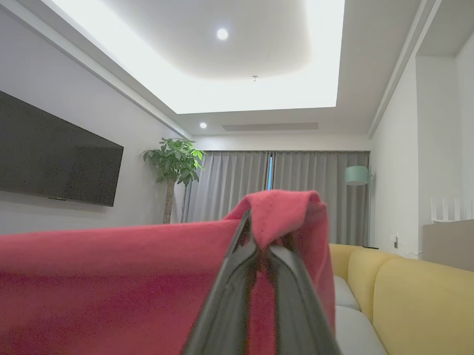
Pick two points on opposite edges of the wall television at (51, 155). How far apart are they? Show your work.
Physical span ≈ 70.7 cm
Endpoints: (42, 196), (61, 119)
Apparent span = √((61 - 42)² + (196 - 119)²) = 79 px
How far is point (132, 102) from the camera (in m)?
3.020
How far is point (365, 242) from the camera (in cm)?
336.5
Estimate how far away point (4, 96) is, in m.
1.743
